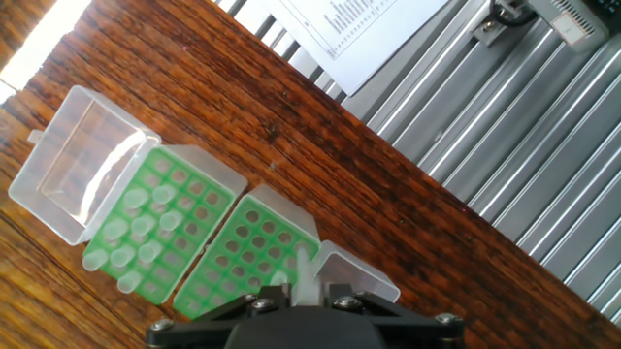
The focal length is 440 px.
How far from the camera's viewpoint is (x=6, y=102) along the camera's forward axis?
516mm

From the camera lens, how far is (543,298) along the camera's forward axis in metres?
0.546

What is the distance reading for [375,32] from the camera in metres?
0.514

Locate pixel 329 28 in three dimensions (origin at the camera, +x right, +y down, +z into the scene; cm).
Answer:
(1.8, -16.6, 51.2)

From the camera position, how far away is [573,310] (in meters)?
0.548

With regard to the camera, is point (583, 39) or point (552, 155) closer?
point (583, 39)

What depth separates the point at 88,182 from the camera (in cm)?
49.9

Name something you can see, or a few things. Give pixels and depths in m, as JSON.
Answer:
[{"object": "wooden board", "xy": [320, 144], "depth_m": 0.526}, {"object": "printed sheet", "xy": [359, 29], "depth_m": 0.513}]

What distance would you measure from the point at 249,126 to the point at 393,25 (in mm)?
206

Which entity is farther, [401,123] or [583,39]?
[401,123]

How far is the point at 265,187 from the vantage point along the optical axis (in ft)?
1.682

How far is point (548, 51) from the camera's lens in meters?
0.522

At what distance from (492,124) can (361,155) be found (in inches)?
6.37

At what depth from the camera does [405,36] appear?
515mm

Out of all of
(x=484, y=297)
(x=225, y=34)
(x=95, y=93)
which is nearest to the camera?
(x=95, y=93)

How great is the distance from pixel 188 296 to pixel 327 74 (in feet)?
0.945

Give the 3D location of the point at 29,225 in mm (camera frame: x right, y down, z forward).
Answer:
(-343, 66, 531)

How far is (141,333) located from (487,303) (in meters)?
0.431
